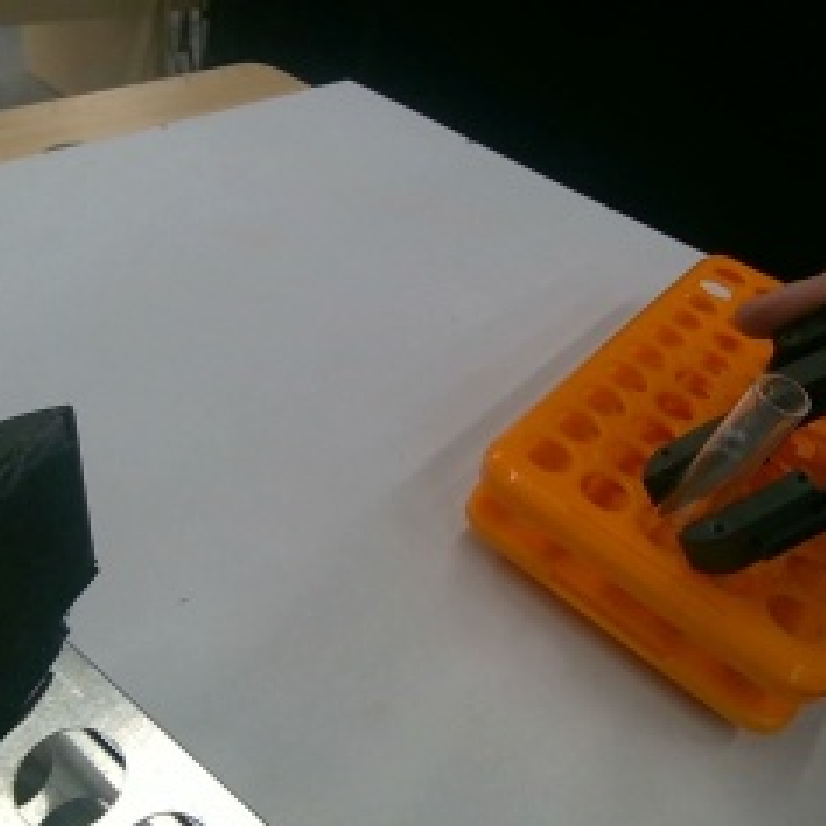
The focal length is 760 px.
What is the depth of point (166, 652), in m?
0.232
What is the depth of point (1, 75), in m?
2.053
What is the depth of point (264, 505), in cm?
28.2
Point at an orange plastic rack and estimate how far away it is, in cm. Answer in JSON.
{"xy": [743, 635], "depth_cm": 22.1}
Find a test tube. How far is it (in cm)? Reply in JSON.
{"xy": [771, 411], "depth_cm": 21.2}
